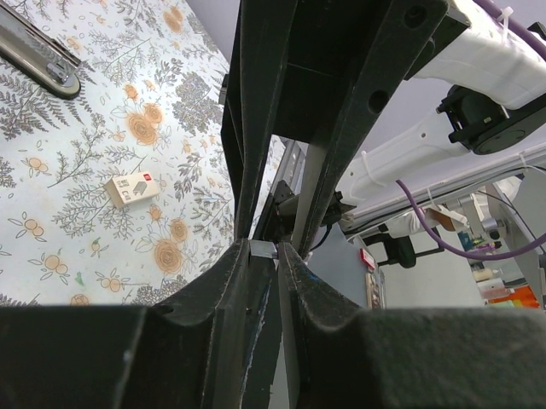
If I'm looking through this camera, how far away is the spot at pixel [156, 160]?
Estimated at 0.436 meters.
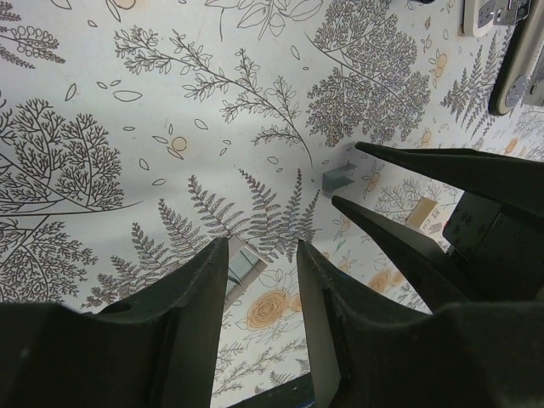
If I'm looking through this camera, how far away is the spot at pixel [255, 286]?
Estimated at 0.244 meters.
